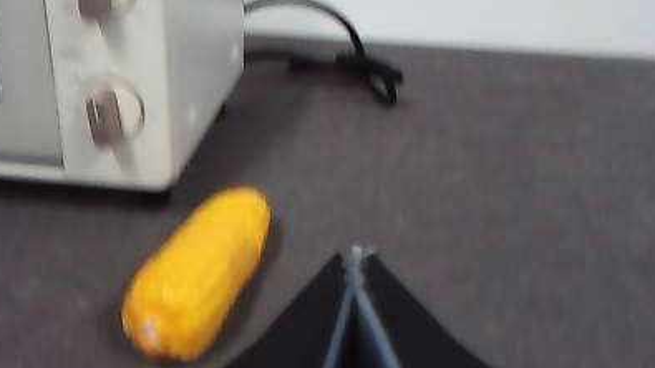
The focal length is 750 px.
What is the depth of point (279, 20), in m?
0.834
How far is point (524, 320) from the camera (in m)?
0.405
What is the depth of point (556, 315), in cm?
41.2
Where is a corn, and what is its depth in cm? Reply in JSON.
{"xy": [183, 294], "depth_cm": 34.3}
